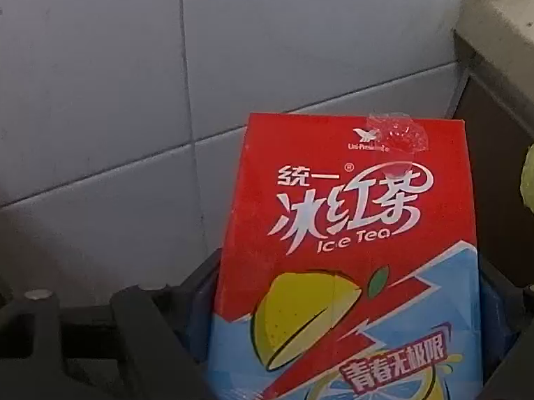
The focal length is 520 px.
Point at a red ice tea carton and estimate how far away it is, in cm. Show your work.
Pixel: (349, 255)
Opposite edges: (220, 262), (478, 270)
Size in pixels = √((478 − 220)² + (270 − 262)²) = 258 px
True size ≈ 5.9 cm
Distance from the camera = focal length × true size ÷ size in pixels = 520 × 5.9 ÷ 258 = 11.9 cm
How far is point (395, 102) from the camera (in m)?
0.405
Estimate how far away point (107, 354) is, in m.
0.085
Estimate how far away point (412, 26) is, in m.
0.351
